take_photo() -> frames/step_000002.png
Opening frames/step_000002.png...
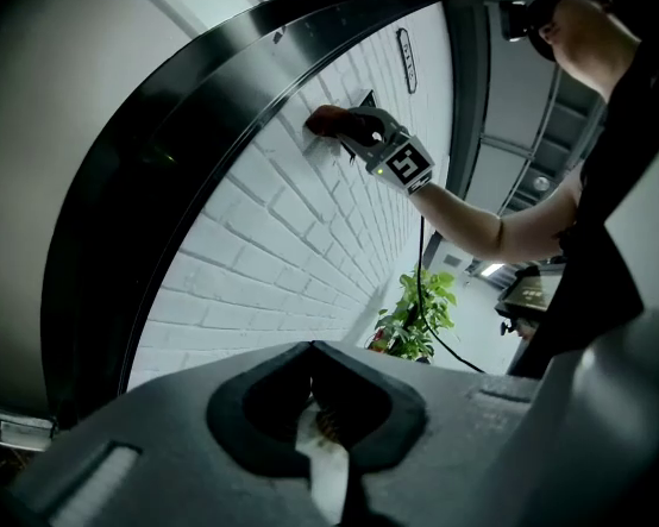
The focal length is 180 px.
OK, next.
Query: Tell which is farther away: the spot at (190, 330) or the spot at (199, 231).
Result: spot at (190, 330)
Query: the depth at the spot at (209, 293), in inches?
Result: 10.6
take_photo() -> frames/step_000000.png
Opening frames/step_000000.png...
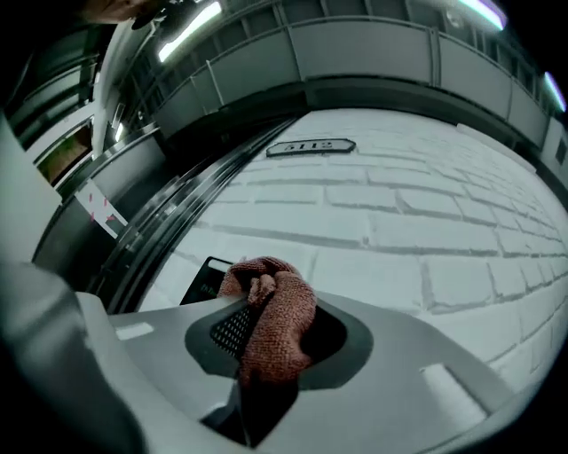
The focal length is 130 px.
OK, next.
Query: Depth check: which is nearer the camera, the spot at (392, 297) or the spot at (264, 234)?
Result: spot at (392, 297)
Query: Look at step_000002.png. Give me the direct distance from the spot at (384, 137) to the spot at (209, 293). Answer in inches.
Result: 16.4
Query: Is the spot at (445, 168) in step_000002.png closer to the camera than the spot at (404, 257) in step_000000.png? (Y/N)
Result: N
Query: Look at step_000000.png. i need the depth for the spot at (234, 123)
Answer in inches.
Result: 62.8
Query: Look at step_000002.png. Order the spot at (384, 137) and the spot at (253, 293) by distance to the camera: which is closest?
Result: spot at (384, 137)
